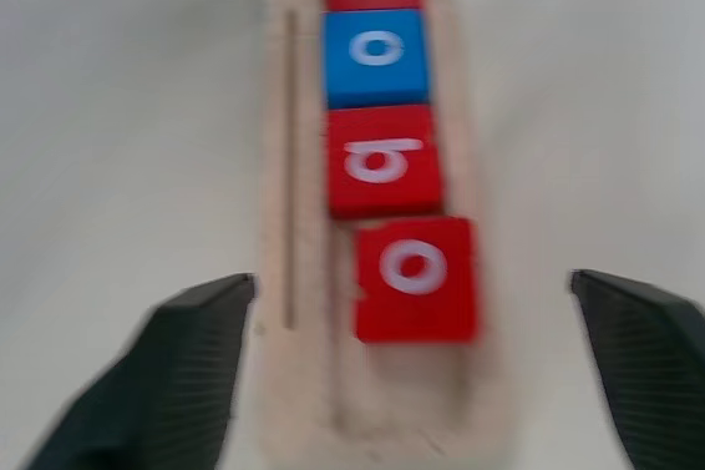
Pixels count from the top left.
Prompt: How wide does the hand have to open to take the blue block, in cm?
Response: 3.0 centimeters

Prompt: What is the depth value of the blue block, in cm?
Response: 14.5 centimeters

